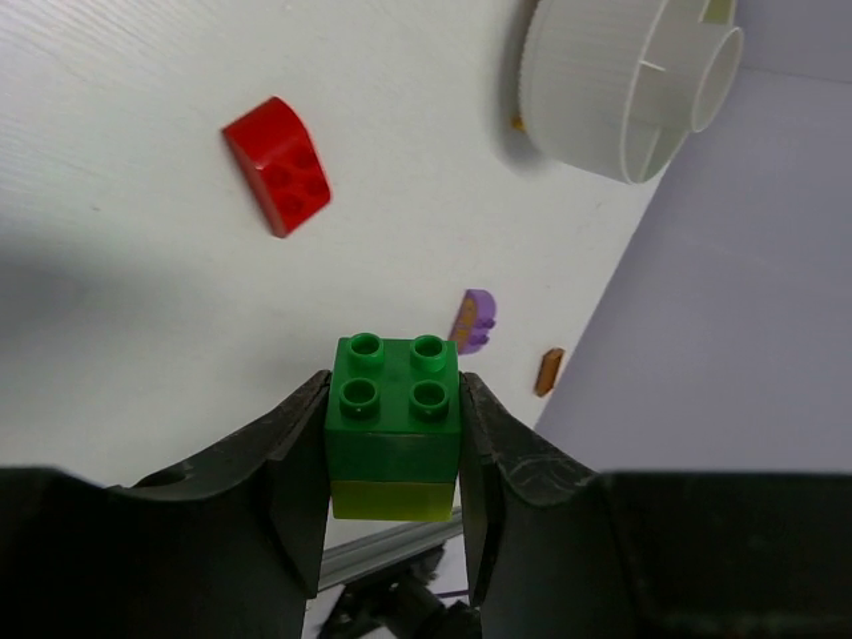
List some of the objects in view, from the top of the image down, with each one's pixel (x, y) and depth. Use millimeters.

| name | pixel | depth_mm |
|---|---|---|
| white plastic container | [614, 89] | 303 |
| red toy block | [270, 144] | 235 |
| purple toy block | [475, 317] | 447 |
| brown wooden block | [551, 361] | 669 |

